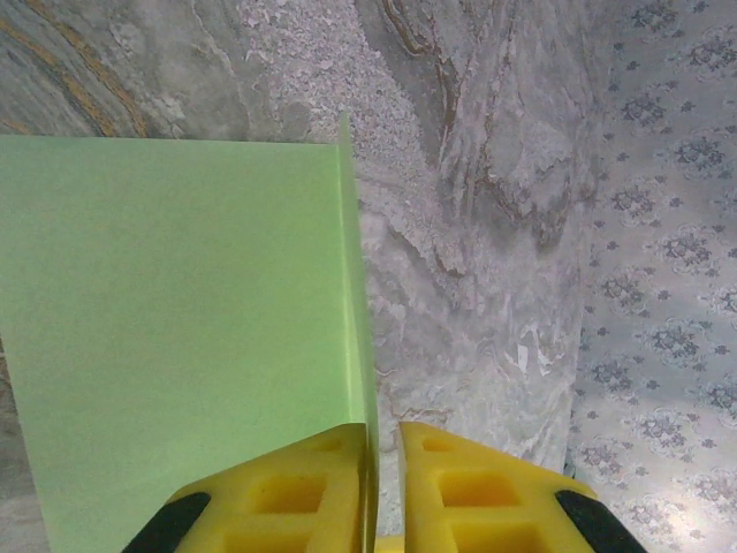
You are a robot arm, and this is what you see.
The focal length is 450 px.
Q: Of point 385,318 and point 692,48, which has the smaller depth?
A: Point 385,318.
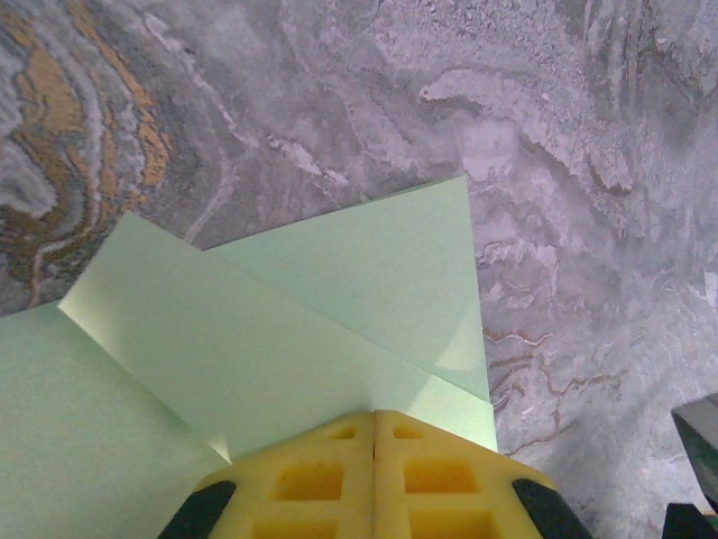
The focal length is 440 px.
Q: Of point 551,27 and point 406,91, which has the smaller depth?
A: Point 406,91.
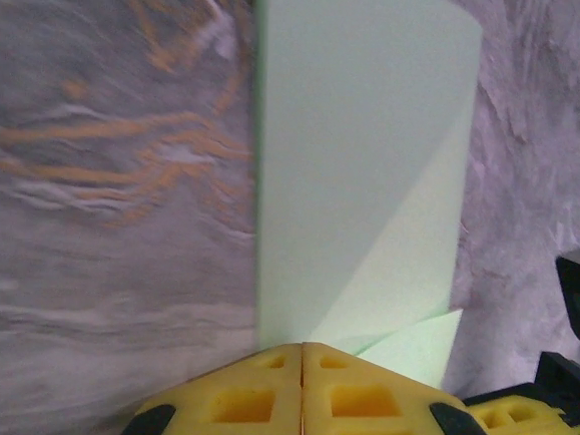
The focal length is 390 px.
Q: Of point 349,77 and point 506,317, which has the smaller depth?
A: Point 349,77.
